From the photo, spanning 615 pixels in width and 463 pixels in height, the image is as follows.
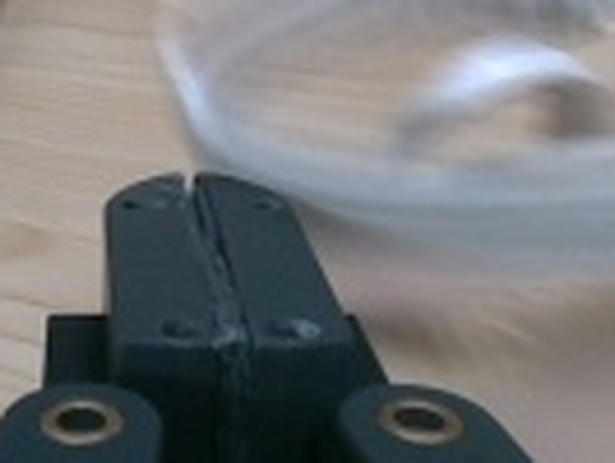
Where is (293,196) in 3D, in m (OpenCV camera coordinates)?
(-0.002, -0.004, 0.120)

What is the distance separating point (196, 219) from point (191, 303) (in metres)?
0.024

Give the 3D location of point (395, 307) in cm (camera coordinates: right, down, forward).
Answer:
(1.5, 1.4, 18.8)

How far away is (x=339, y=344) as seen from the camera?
0.270ft

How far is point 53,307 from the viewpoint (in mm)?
193

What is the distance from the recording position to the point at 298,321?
0.085 metres

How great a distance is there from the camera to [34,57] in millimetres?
221

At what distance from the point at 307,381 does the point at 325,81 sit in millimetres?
135

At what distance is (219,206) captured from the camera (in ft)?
0.367

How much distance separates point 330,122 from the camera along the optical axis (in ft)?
0.672

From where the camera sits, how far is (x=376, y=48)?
0.211 m

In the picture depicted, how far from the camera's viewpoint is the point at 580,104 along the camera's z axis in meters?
0.200

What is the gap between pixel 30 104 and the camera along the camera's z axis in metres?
0.215

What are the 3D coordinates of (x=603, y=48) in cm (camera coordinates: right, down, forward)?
(5.5, -3.5, 20.7)

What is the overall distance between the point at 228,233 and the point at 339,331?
0.021 metres
